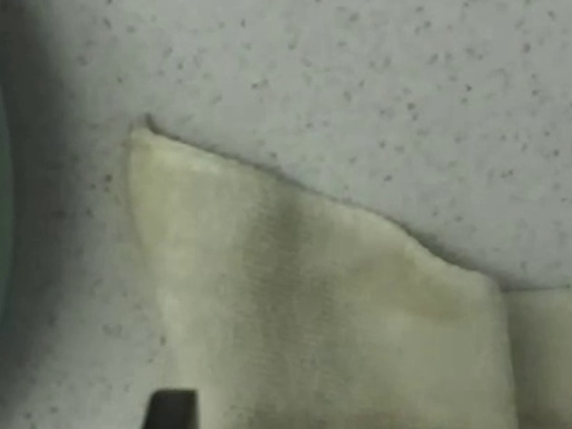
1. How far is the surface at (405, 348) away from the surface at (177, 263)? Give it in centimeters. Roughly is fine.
roughly 7 centimeters
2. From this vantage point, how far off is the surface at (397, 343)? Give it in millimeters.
roughly 278 millimeters
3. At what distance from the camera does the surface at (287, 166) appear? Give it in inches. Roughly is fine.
roughly 10 inches
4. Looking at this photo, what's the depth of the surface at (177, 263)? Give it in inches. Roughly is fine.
roughly 10 inches
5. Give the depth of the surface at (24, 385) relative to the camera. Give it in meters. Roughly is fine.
roughly 0.28 meters
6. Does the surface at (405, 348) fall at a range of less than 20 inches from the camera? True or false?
true
